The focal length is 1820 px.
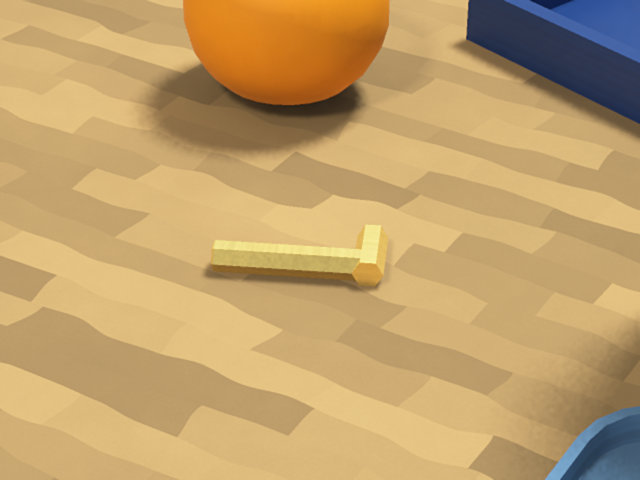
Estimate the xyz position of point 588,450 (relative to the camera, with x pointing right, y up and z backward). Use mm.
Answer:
(63, -50, -429)

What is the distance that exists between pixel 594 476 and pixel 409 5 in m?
0.27

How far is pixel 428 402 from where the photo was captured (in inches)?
18.04

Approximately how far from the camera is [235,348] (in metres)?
0.48

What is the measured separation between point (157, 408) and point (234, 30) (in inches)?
5.79

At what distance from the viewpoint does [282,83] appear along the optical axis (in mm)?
563

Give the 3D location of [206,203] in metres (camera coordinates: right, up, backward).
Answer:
(-0.034, 0.011, -0.538)

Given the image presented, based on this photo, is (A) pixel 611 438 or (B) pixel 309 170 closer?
(A) pixel 611 438

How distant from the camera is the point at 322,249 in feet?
1.65

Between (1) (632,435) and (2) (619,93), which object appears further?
(2) (619,93)

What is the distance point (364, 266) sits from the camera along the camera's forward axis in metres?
0.50

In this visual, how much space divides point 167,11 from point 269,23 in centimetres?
10.6

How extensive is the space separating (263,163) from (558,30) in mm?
112

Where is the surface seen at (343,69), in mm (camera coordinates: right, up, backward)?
(7, 53, -566)

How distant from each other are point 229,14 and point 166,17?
0.09m

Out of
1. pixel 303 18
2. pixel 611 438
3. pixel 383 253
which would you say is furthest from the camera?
pixel 303 18

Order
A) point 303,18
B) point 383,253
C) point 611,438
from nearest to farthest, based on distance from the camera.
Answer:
point 611,438
point 383,253
point 303,18

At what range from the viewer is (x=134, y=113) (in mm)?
584

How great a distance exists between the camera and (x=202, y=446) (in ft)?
1.45

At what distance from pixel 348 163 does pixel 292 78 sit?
0.104 ft

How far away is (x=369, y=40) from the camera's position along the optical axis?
567mm

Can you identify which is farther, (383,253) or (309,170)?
(309,170)

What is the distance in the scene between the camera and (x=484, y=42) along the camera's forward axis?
2.053ft
